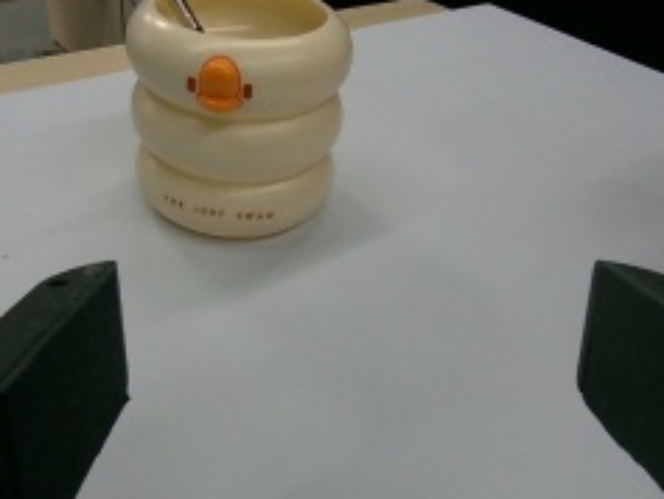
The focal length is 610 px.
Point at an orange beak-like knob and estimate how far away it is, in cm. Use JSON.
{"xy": [219, 85], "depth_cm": 23.8}
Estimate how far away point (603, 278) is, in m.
0.10
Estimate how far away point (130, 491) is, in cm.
19.4
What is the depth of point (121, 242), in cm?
29.1
